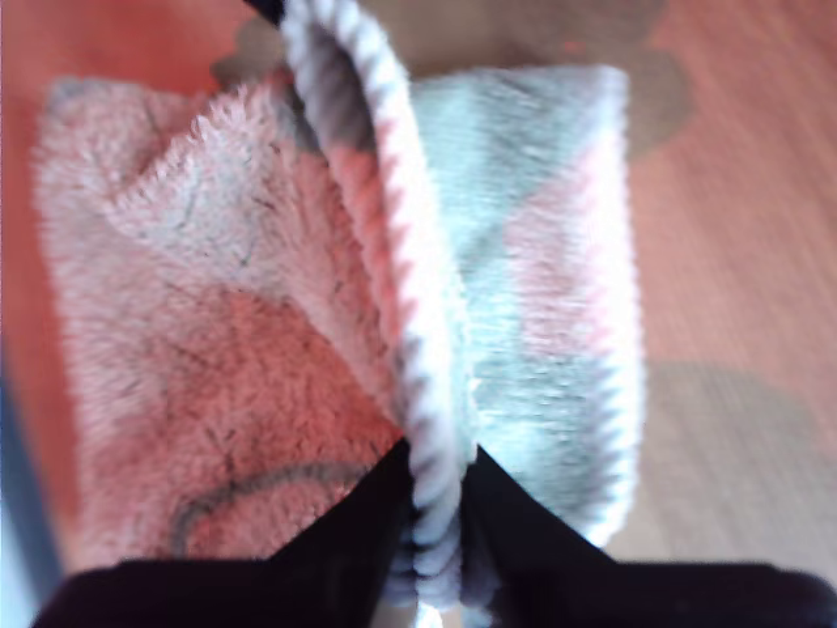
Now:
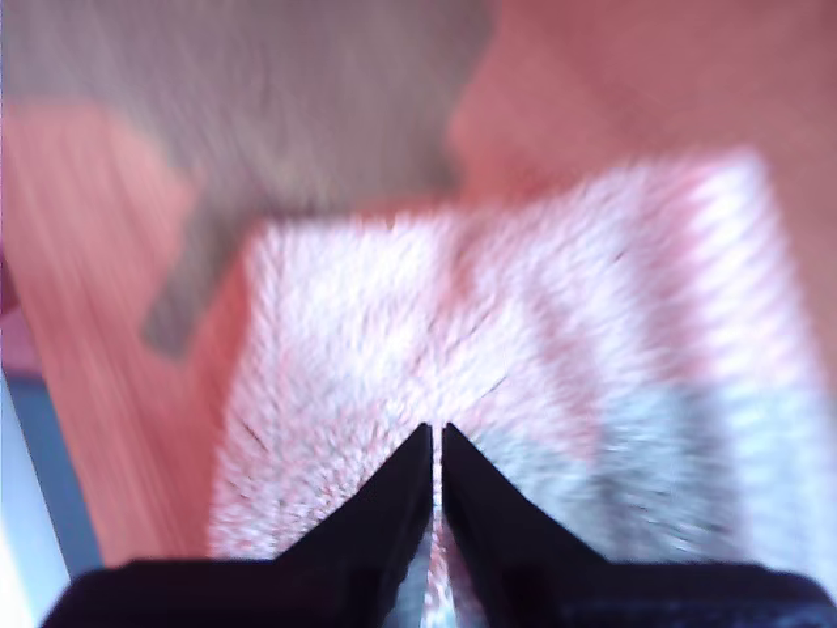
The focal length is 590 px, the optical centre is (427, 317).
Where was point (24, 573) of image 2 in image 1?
out of view
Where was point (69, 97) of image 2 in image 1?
out of view
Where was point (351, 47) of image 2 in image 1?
out of view
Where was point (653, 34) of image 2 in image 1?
out of view
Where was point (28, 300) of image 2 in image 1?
out of view
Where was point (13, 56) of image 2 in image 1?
out of view
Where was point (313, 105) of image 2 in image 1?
out of view
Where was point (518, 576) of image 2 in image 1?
on the gripper
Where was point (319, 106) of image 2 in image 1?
out of view
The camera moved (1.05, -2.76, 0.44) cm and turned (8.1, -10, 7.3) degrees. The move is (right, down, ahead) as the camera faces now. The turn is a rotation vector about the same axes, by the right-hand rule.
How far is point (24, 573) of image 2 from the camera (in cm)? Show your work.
Match in image 1: out of view, so can't triangulate
Depth by eye ≈ 20.1 cm
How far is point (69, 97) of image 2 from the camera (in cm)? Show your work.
Match in image 1: out of view, so can't triangulate
Depth by eye ≈ 22.7 cm
